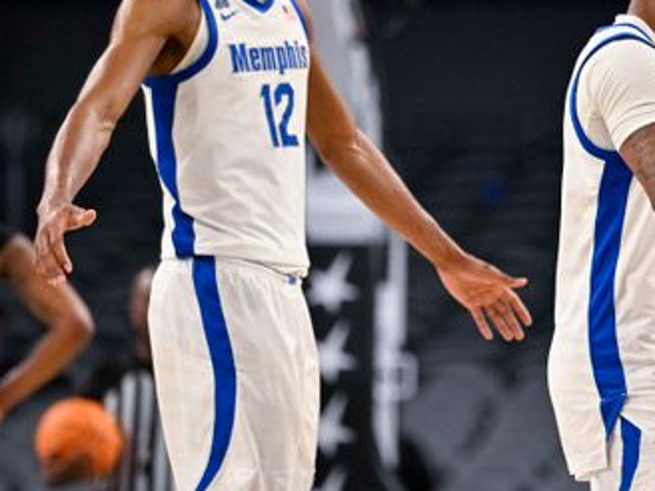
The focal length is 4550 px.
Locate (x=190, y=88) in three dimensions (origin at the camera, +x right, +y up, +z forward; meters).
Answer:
(-0.33, 0.37, 10.88)

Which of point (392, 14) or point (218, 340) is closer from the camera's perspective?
point (218, 340)

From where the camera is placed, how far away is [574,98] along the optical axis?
10781mm

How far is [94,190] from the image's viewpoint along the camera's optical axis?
43022 mm

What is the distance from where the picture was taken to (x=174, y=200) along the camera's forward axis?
10881 mm

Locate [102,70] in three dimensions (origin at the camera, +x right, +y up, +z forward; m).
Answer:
(-0.51, 0.39, 10.28)

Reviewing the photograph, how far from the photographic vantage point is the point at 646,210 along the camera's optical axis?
1060cm

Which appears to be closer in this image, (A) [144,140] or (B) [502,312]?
(B) [502,312]

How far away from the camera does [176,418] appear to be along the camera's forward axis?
1074cm

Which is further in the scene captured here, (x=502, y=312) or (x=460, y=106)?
(x=460, y=106)

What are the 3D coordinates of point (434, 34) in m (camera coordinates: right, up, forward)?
(1.05, 2.06, 44.55)

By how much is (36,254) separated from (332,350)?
9.61 metres

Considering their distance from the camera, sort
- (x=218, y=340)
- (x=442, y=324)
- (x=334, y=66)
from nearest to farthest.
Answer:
1. (x=218, y=340)
2. (x=334, y=66)
3. (x=442, y=324)

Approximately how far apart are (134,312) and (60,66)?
26441mm

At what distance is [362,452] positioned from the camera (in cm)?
1914

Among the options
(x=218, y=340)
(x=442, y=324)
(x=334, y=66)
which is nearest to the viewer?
(x=218, y=340)

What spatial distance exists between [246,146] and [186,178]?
174mm

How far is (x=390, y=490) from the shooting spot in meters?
19.0

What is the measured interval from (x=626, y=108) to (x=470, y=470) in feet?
73.5

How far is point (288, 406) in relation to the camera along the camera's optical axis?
1074 centimetres

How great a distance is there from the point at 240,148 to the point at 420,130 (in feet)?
109

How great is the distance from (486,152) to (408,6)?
16.0 ft

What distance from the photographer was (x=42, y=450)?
55.0 feet
